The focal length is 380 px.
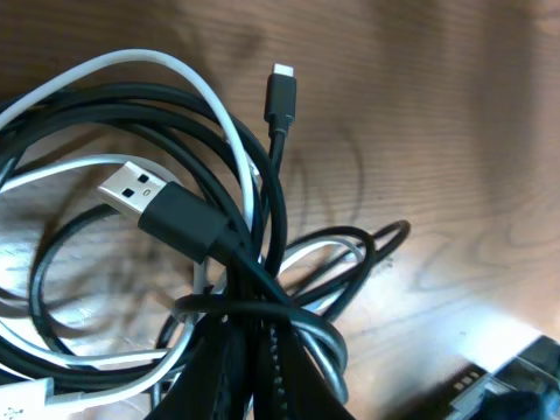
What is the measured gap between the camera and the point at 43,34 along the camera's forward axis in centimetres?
10.8

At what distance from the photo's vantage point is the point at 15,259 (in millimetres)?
122

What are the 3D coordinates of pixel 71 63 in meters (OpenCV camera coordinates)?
(-0.066, -0.047, 0.115)

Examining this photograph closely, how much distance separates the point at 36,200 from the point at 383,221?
0.681 feet

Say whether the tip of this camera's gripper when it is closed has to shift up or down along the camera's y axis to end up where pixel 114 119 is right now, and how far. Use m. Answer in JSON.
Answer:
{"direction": "up", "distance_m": 0.061}

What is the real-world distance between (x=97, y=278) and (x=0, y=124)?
69 millimetres

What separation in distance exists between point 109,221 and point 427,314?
0.320 m

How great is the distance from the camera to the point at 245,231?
0.106 meters

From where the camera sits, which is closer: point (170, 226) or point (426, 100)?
point (170, 226)

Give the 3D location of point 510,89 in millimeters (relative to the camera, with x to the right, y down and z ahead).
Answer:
(189, -99, 324)

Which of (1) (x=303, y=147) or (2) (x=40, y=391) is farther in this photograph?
(1) (x=303, y=147)

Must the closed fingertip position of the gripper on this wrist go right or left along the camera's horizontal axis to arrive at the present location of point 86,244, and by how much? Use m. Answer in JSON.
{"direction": "left", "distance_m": 0.064}

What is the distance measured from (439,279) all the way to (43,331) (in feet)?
1.062

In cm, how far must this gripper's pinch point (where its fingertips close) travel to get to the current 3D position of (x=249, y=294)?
1.2

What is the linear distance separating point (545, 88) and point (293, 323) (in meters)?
0.403

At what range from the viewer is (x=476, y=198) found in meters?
0.353

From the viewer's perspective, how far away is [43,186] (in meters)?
0.121

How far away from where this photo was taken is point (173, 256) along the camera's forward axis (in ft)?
0.533

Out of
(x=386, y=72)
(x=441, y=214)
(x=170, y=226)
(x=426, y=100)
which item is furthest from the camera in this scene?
(x=441, y=214)

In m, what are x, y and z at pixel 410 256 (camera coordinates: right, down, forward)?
(0.101, 0.036, 0.306)

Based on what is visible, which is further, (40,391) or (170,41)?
(170,41)

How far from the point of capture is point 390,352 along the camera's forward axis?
1.121ft

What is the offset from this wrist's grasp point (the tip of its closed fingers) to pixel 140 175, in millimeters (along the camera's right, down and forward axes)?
(-32, -44, 11)

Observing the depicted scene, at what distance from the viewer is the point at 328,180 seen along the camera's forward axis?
0.700 ft

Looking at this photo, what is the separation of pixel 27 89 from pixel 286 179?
11.7 centimetres

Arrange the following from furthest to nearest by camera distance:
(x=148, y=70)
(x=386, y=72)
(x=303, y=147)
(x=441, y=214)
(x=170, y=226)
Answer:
1. (x=441, y=214)
2. (x=386, y=72)
3. (x=303, y=147)
4. (x=148, y=70)
5. (x=170, y=226)

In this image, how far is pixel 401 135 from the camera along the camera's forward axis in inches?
9.68
